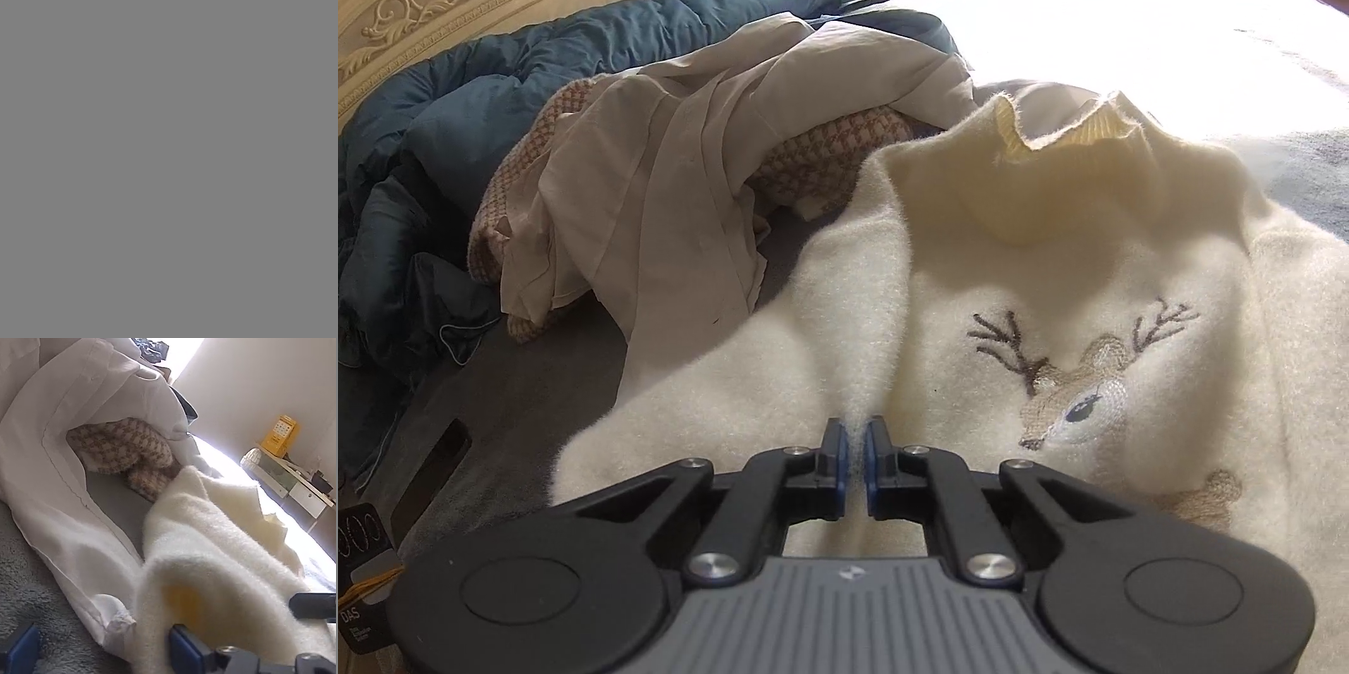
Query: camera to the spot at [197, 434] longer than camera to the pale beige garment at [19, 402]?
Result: Yes
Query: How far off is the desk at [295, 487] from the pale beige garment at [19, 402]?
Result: It's about 2.05 meters.
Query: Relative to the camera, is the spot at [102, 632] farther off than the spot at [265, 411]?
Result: No
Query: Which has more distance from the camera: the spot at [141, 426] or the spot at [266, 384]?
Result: The spot at [266, 384] is farther.
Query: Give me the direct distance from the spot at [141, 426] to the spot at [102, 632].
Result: About 0.29 meters, straight-line.
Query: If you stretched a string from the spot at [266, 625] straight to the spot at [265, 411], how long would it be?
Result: About 2.46 meters, straight-line.
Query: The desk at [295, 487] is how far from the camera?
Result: Estimated at 2.13 meters.
